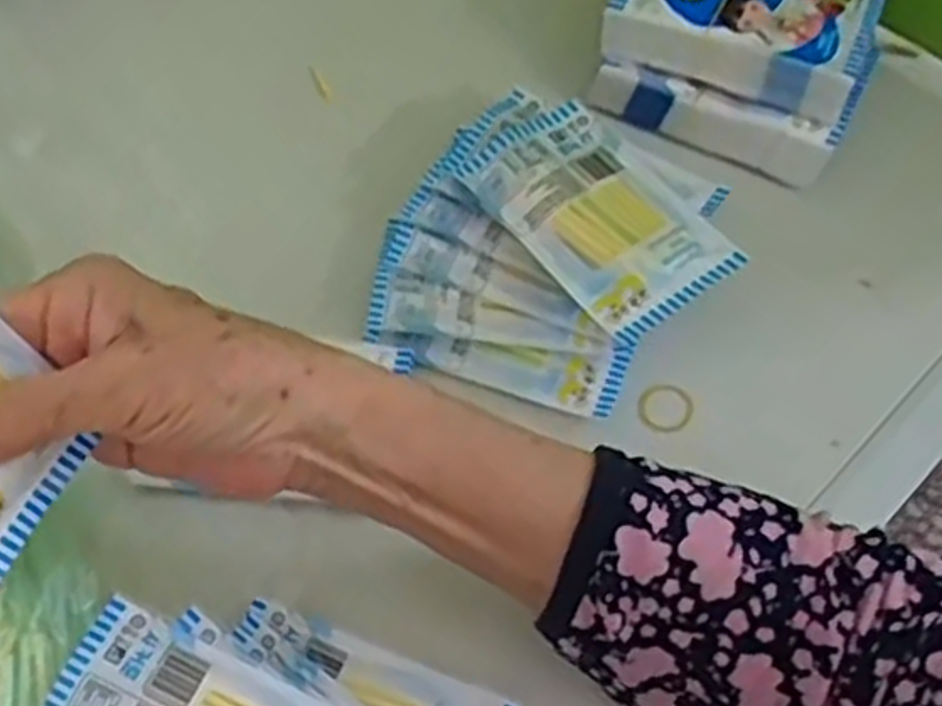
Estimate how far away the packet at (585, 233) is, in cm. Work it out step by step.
Edge pixels: (487, 110), (689, 302)
Actual size ≈ 11.2 cm
Apparent size = √((689 − 487)² + (302 − 110)²) = 279 px
Focal length ≈ 1080 px
Depth = focal length × actual size ÷ apparent size = 1080 × 11.2 ÷ 279 = 43.4 cm
